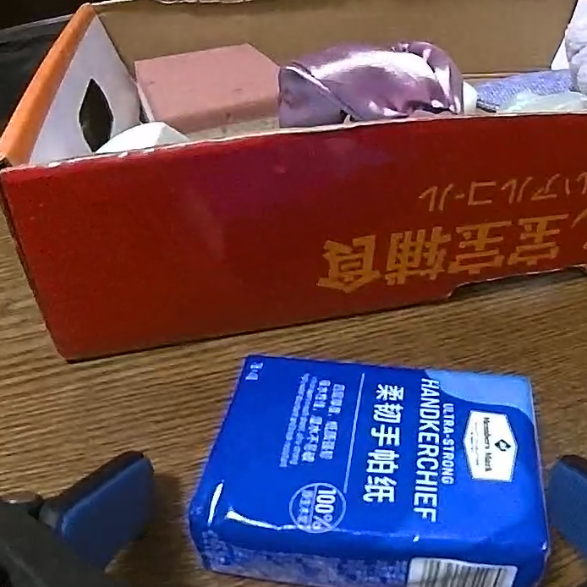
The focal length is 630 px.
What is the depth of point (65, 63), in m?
0.228
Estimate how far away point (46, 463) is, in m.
0.159
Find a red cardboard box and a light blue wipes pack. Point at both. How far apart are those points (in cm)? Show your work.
Red cardboard box: at (280, 227), depth ≈ 17.7 cm
Light blue wipes pack: at (341, 475), depth ≈ 12.6 cm
Offset across the image ≈ 5.9 cm
Depth offset = 17.7 − 12.6 = 5.1 cm
Distance = √(offset across the image² + depth offset²) = √(5.9² + 5.1²) = 7.8 cm
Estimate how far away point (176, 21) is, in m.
0.332
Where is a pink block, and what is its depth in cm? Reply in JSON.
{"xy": [219, 86], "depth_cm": 29.2}
